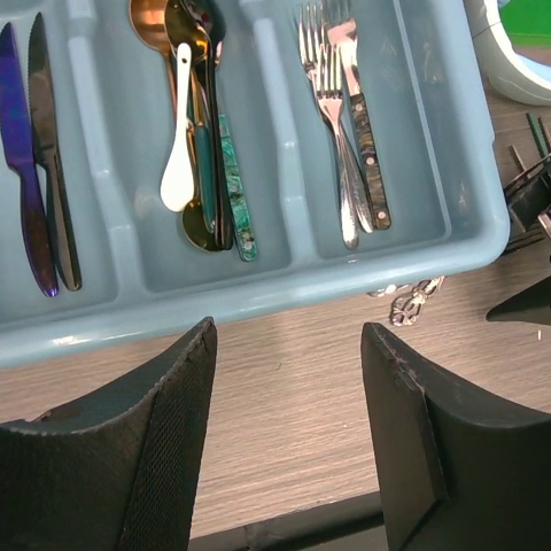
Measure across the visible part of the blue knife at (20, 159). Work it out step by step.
Physical size ≈ 20.3 cm
Edge pixels: (0, 34), (42, 292)
Size in the image = √((42 − 0)² + (292 − 34)²) = 261 px
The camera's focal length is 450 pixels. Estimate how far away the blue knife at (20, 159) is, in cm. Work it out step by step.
Depth = focal length × physical size / size in the image = 450 × 20.3 / 261 = 35.0 cm
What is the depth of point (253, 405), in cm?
35.6
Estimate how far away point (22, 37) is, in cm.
34.9
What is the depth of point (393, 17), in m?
0.349
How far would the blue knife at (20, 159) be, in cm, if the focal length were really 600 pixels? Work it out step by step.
Depth = focal length × physical size / size in the image = 600 × 20.3 / 261 = 46.7 cm
